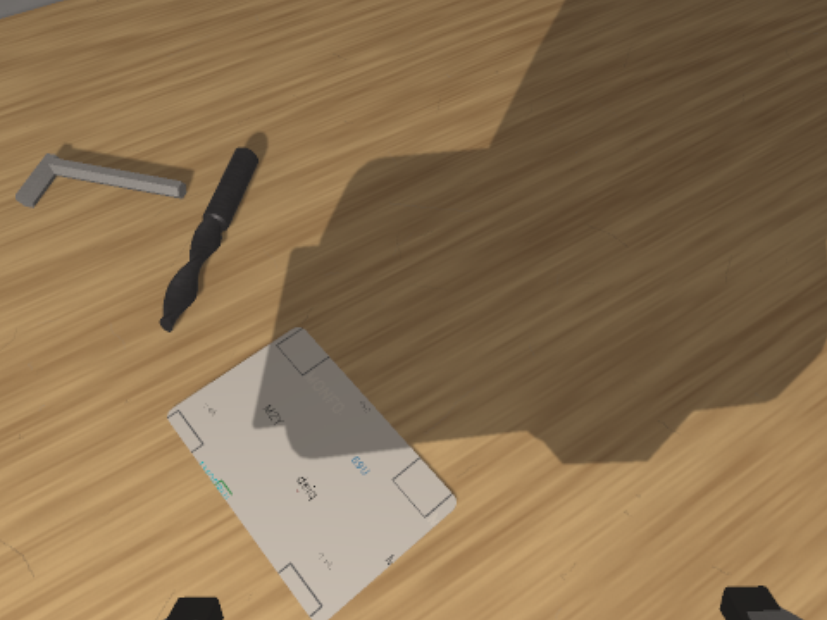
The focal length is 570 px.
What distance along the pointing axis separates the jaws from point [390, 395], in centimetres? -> 8.4cm
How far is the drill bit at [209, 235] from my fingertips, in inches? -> 6.6in
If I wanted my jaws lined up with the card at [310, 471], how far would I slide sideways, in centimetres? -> 4.8cm to the left
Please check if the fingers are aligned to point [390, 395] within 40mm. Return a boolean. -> true
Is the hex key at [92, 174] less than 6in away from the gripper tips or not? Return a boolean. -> false
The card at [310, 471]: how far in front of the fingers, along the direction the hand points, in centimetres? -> 6.1cm
